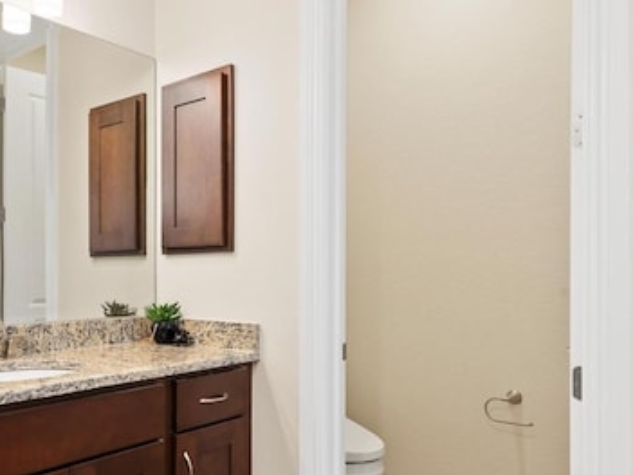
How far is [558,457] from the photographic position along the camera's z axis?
247cm

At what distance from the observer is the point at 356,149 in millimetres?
3100

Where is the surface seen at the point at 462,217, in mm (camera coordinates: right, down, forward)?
(639, -84, 2759)

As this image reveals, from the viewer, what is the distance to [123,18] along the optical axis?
236 centimetres

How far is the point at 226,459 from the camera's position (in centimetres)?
198

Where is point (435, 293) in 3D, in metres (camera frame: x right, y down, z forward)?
(0.54, 0.26, 2.82)

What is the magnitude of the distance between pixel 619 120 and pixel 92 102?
5.85 ft

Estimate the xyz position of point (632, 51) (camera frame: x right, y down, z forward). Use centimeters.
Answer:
(75, -44, 155)

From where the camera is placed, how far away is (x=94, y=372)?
1603 millimetres

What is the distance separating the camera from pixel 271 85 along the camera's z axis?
213 cm

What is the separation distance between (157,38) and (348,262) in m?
1.42

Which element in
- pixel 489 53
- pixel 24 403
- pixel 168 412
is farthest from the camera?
pixel 489 53

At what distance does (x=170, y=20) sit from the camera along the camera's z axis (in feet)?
7.99

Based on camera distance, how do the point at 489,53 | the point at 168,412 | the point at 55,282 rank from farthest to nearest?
the point at 489,53
the point at 55,282
the point at 168,412

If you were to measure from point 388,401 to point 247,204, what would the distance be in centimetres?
134

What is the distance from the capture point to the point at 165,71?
7.99 ft

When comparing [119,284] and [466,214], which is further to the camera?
[466,214]

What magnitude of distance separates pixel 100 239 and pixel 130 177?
0.92 ft

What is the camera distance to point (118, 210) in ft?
7.68

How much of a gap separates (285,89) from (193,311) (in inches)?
35.8

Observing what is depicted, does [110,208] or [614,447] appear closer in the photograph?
[614,447]

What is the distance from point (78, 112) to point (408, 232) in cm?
157
